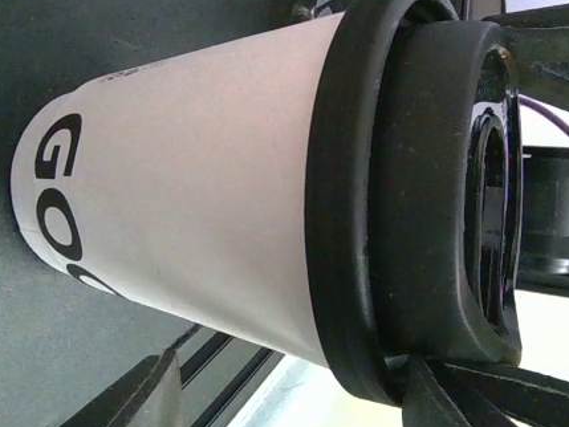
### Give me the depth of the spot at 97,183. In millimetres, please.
115 mm

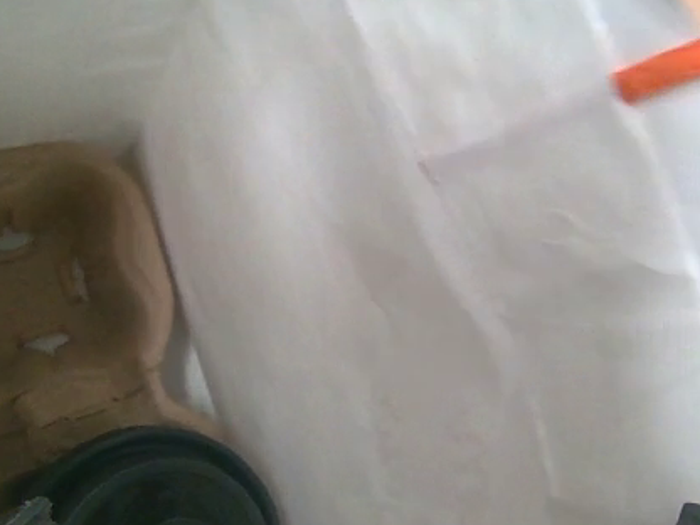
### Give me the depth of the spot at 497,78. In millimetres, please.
113 mm

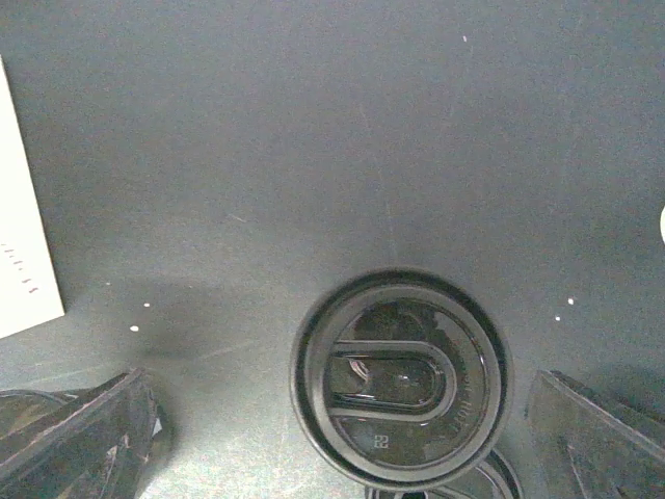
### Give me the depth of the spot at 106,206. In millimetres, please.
284 mm

